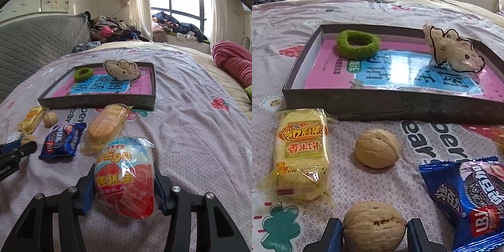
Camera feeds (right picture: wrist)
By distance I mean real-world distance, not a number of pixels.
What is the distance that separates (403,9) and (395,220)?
0.692 metres

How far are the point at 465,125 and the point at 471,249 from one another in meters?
0.147

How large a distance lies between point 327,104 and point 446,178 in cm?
12.8

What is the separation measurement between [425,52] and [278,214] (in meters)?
0.341

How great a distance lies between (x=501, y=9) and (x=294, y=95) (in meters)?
3.059

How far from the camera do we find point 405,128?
0.220m

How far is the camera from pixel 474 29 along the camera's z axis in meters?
0.578

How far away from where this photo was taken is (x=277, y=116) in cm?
21.5

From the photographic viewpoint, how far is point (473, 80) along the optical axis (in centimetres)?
31.8

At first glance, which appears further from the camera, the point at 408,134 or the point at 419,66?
the point at 419,66

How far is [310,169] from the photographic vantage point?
0.433 ft

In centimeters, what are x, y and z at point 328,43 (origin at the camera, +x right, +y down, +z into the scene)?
(-8.4, -14.5, 36.6)

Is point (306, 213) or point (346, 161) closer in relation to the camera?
point (306, 213)

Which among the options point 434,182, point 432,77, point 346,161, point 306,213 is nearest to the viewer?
point 306,213

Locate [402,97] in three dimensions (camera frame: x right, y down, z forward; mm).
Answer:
(23, -27, 213)

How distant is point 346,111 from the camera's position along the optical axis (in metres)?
0.217

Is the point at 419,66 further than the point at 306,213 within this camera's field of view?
Yes

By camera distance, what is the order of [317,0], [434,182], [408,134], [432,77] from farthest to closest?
[317,0]
[432,77]
[408,134]
[434,182]

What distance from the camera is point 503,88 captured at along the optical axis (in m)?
0.308

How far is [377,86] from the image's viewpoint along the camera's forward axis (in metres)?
0.268

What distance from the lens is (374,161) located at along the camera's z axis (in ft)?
0.548

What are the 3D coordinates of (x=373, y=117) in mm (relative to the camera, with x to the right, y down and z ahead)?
(-4, -9, 224)
